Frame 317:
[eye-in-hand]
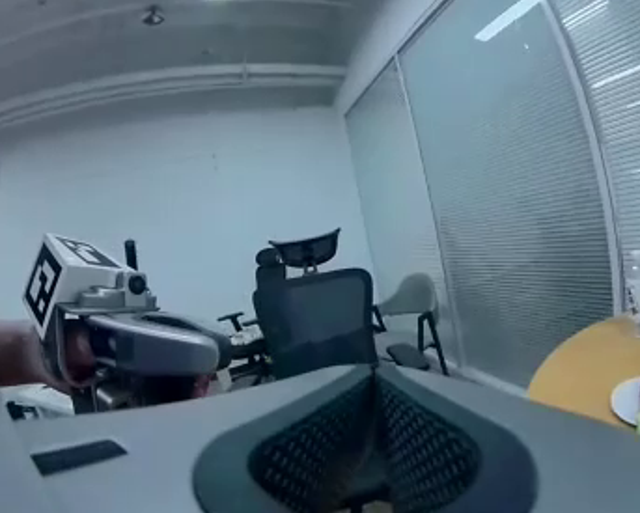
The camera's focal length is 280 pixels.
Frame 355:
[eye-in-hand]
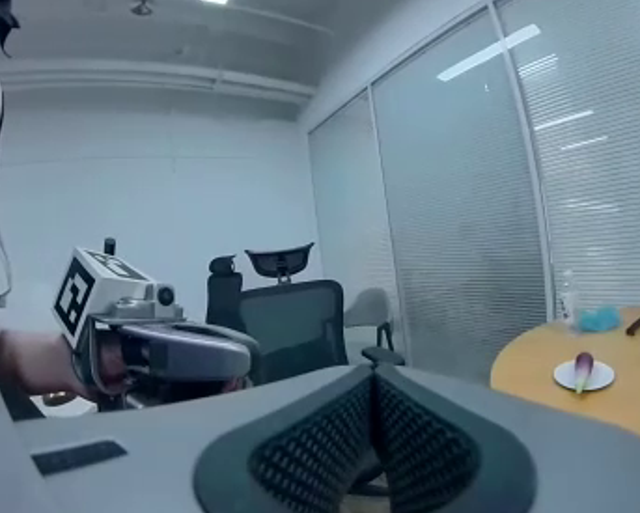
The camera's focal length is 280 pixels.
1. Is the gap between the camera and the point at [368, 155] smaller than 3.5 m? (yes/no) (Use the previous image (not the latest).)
Yes
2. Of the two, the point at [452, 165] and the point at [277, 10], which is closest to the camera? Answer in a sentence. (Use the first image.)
When the point at [452, 165] and the point at [277, 10] are compared by distance to the camera, the closer is the point at [452, 165].
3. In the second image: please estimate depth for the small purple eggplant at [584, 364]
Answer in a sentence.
From the lens, the small purple eggplant at [584, 364] is about 0.5 m away.
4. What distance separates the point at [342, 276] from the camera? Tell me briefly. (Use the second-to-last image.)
The point at [342, 276] is at a depth of 1.3 m.
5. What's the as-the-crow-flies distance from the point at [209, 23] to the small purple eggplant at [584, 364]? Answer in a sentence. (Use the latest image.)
The vector from the point at [209, 23] to the small purple eggplant at [584, 364] has a length of 3.5 m.
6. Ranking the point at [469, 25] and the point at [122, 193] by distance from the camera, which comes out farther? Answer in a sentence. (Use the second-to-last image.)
Looking at the point at [469, 25] and the point at [122, 193], the one further back is the point at [122, 193].
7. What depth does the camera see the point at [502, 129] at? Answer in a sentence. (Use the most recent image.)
Relative to the camera, the point at [502, 129] sits at a depth of 1.2 m.
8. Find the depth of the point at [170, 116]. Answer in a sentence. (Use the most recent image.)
From the lens, the point at [170, 116] is about 2.6 m away.
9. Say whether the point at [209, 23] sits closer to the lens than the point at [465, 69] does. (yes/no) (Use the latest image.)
No
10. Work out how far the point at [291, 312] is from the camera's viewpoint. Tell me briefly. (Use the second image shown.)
The camera depth at the point at [291, 312] is 1.4 m.
